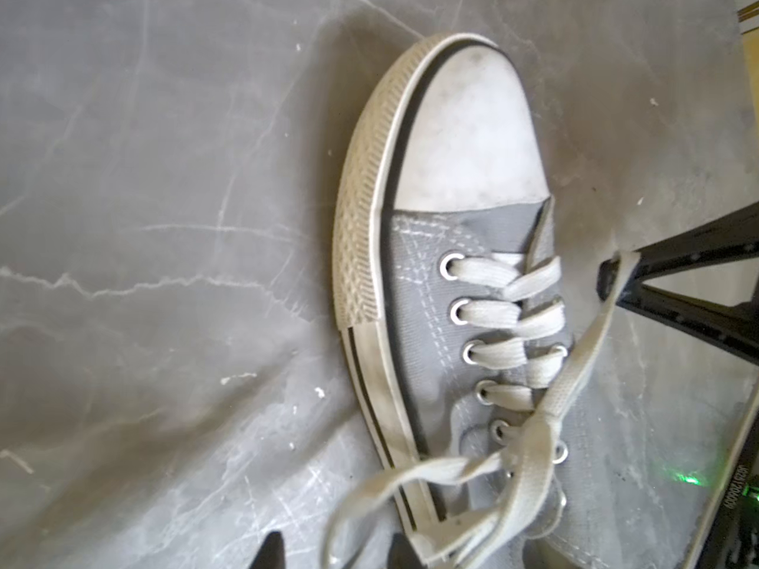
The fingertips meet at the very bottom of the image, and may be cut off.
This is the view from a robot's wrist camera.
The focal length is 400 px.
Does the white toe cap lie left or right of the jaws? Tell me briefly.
Right for the white toe cap.
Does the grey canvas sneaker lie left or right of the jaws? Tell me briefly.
Right for the grey canvas sneaker.
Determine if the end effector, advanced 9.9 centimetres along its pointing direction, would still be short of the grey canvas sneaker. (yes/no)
no
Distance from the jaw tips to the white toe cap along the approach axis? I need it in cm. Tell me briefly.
Approx. 7.2 centimetres.
